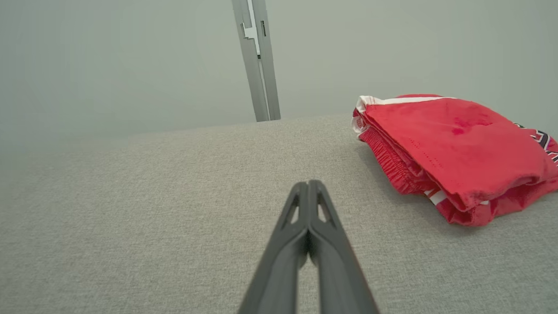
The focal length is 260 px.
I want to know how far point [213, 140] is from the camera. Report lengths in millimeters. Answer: 428 mm
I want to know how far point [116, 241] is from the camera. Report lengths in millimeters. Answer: 257 mm
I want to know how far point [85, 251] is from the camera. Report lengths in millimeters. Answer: 252 mm
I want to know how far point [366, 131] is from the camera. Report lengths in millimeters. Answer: 297 mm
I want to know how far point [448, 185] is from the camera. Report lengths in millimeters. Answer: 194 mm
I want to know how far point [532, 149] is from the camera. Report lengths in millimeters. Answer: 213 mm
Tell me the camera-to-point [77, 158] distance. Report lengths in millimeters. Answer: 430 mm
